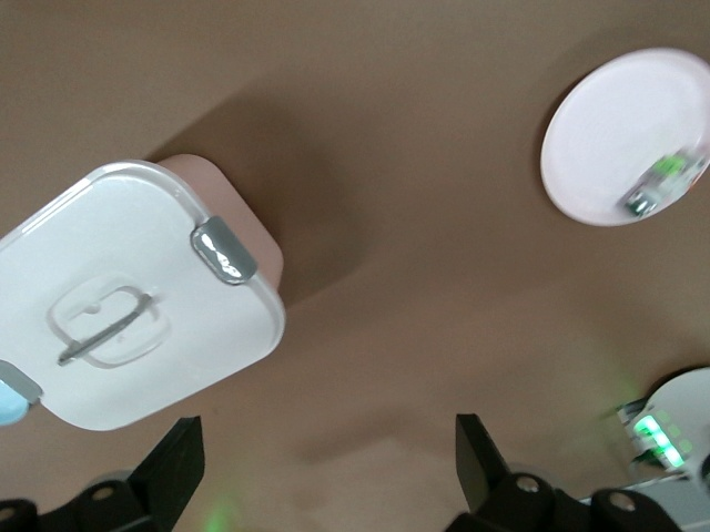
**Question:** Is it the spot at [364, 463] or the spot at [432, 354] that's farther from the camera?
**Answer:** spot at [364, 463]

**Question:** Give me the direct distance from the spot at [391, 169] to the spot at [122, 387]. Give it in cm. Digits only.
**Answer:** 39.9

**Question:** How far from the spot at [432, 354] is the spot at [640, 282], in cm? Digits only.
**Answer:** 29.4

**Question:** Is the spot at [497, 298] at a shallower depth than the spot at [482, 416]? Return a boolean.
**Answer:** True

**Question:** I'm wondering how far the spot at [497, 298] is from the spot at [482, 416]. Give it in cm. Digits only.
**Answer:** 22.5

**Question:** For this image, determine the depth of the spot at [640, 282]. Give it in cm. Digits only.
**Answer:** 56.0

**Question:** What's the distance to the spot at [122, 387] from the camera position, in cm? Digits only.
**Answer:** 48.6

**Question:** how far away is the spot at [391, 169] from the camera in this shot
Give it in cm. Digits only.
**Answer:** 50.6

